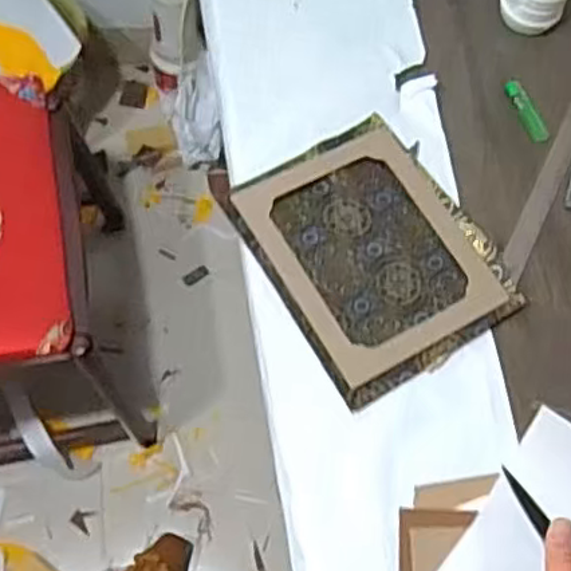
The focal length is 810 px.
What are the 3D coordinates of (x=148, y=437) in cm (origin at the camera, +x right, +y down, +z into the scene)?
(-24.1, 27.5, 148.7)

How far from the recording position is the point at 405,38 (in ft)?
3.25

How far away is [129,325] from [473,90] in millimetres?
881

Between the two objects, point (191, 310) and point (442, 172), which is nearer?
point (442, 172)

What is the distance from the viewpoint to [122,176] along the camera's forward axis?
171.6 cm

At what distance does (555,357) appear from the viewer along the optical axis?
0.83 meters

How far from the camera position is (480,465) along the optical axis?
773mm

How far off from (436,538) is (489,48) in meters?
0.60

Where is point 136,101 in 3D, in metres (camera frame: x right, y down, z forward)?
(-0.306, -0.386, 1.758)

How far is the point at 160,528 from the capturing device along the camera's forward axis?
1447mm

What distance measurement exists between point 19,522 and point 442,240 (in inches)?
37.43

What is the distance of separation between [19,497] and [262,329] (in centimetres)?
81.3

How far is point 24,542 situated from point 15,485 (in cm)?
9.7

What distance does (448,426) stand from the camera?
2.607 feet

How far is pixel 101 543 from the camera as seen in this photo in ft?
4.68

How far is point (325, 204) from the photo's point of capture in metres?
0.90

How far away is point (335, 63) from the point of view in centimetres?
97.5

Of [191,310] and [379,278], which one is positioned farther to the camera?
[191,310]

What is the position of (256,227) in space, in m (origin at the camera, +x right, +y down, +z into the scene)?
(-0.027, -0.061, 0.866)

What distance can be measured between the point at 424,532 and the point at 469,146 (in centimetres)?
45.0
